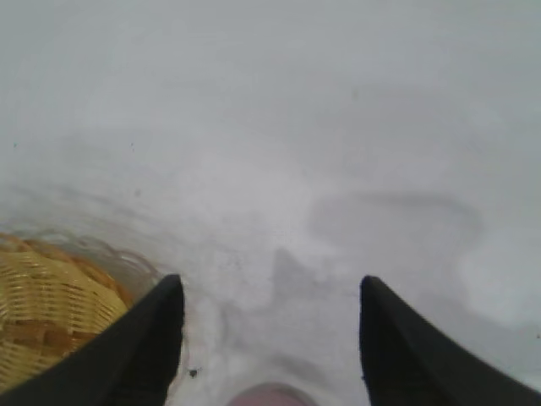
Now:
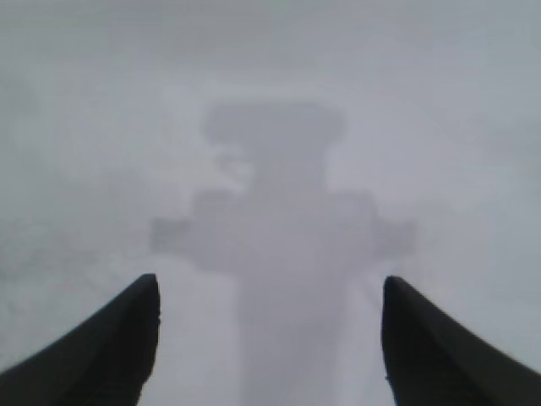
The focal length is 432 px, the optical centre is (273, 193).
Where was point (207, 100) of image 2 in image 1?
[528, 135]
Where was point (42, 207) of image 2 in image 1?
[295, 222]
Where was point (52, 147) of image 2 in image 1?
[323, 159]
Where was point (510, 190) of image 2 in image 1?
out of view
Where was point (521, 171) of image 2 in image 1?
out of view
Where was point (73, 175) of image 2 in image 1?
[338, 194]
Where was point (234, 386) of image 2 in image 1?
out of view
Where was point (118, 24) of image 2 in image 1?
[432, 39]
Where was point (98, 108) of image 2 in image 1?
[385, 125]
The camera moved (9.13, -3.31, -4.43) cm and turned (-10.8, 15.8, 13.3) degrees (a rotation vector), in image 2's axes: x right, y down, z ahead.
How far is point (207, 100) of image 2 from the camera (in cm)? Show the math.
In image 1: (528, 135)
Lens distortion: small
Without the rotation = (528, 135) rotated by (10.8, -15.8, -13.3) degrees = (369, 19)
Disparity in x = 369 − 207 = 162 px
Pixels from centre = 369 − 273 = 96 px
Depth = (focal length × move right − pixels from centre × move ahead) / disparity = (432 × 9.13 − 96 × (-4.43)) / 162 = (3944.16 − (-425.28)) / 162 = 4369.44 / 162 = 27.0 cm
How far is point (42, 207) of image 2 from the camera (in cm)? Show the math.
In image 1: (295, 222)
Lens distortion: small
Without the rotation = (295, 222) rotated by (10.8, -15.8, -13.3) degrees = (171, 148)
Disparity in x = 171 − 42 = 129 px
Pixels from centre = 171 − 273 = -102 px
Depth = (focal length × move right − pixels from centre × move ahead) / disparity = (432 × 9.13 − (-102) × (-4.43)) / 129 = (3944.16 − 451.86) / 129 = 3492.3 / 129 = 27.1 cm
